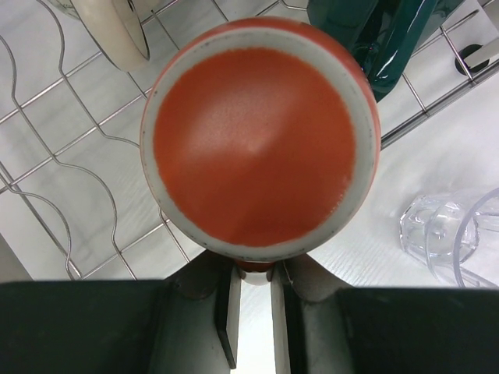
Pulling a string tight with the orange mug at pixel (260, 126) as the anchor and the teal mug at pixel (382, 31) as the far end, which way does it stretch in the image, right or left?
Right.
If an object at the centre and the teal mug at pixel (382, 31) were listed from right to left, would the teal mug at pixel (382, 31) be listed after or before the centre object?
Before.
Moving straight from the camera at a steady speed, which of the teal mug at pixel (382, 31) or the orange mug at pixel (260, 126) would be reached sooner?
The orange mug.
If y coordinates were measured upward from the bottom edge of the photo, which of the orange mug at pixel (260, 126) or the teal mug at pixel (382, 31) would have the larger y?
The teal mug.
Suppose the photo is turned upside down. Does the orange mug at pixel (260, 126) end up nearer the bottom than the teal mug at pixel (382, 31)?
No.
